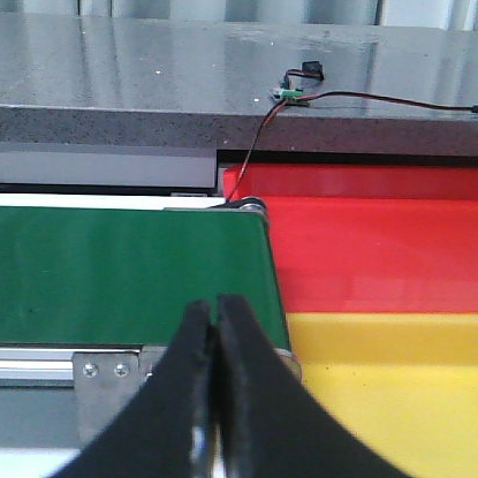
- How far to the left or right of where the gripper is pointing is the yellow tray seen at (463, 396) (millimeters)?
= right 151
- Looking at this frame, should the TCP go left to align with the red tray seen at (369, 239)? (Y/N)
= N
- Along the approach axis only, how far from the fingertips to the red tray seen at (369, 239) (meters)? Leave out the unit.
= 0.381
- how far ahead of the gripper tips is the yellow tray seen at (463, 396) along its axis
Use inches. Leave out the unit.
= 7.4
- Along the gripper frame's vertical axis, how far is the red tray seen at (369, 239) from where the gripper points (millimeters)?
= down 158
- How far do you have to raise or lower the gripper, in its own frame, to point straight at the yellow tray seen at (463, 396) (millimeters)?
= down 173
